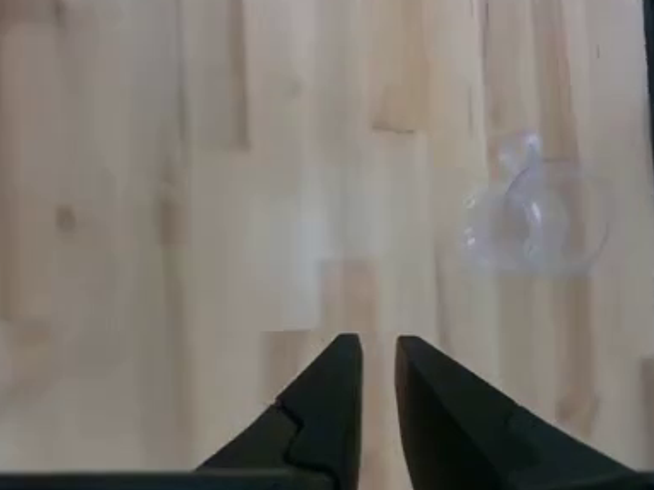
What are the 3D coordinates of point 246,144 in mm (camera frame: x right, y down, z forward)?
(-57, -72, 399)

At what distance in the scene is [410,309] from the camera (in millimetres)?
408

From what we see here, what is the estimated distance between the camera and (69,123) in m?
0.381

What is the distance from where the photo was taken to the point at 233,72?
1.315 ft

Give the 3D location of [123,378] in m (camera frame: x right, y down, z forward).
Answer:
(-0.139, 0.091, 0.375)

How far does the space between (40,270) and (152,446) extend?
5.58 inches

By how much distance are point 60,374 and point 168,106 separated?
19.8 cm

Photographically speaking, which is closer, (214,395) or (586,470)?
(586,470)

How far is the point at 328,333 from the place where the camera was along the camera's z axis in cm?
39.8

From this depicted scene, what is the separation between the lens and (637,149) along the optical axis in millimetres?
442

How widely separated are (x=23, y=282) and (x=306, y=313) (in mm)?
193

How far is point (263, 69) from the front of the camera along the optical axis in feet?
1.326

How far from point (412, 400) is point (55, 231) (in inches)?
13.80

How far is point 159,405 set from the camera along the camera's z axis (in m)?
0.377

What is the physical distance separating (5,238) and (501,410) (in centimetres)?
38.2

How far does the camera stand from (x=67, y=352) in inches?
14.58

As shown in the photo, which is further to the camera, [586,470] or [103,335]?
[103,335]

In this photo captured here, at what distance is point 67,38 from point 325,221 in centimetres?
21.9

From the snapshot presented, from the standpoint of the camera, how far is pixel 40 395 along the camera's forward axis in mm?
366

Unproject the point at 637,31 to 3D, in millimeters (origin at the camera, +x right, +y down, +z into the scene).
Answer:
(252, -173, 449)
